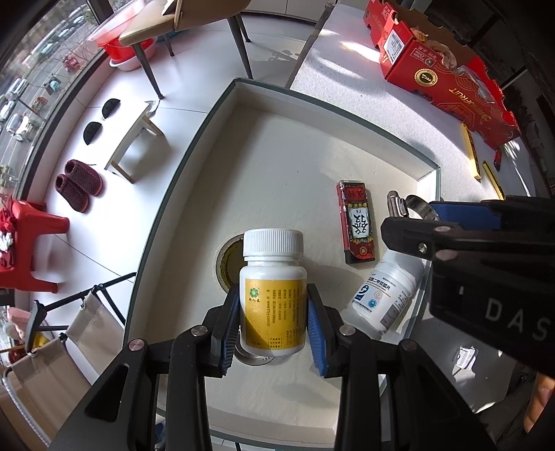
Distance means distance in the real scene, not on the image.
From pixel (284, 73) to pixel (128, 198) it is 889 mm.
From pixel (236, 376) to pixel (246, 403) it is 33 mm.
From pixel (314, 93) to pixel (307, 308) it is 209 mm.
